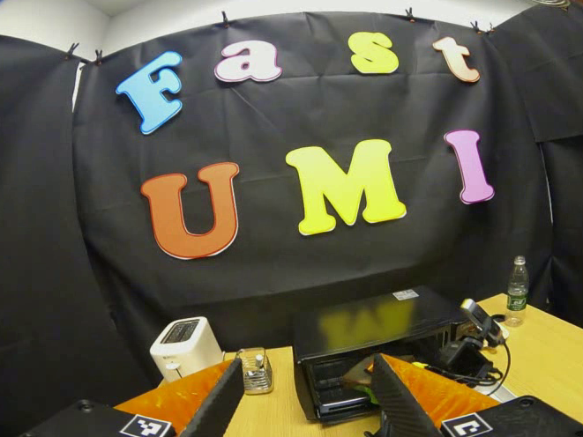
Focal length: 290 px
How far does point <227, 152> lie from the point of view of this shot? Reply in plain English. Answer: It's roughly 82.7 cm from the lens.
How far does point <100, 378> lie from the point of view of this shot? Reply in plain English. Answer: It's roughly 60.2 cm from the lens.
How far does point <513, 339> lie from the point of view of this shot? Reply in plain English. Answer: It's roughly 49.1 cm from the lens.
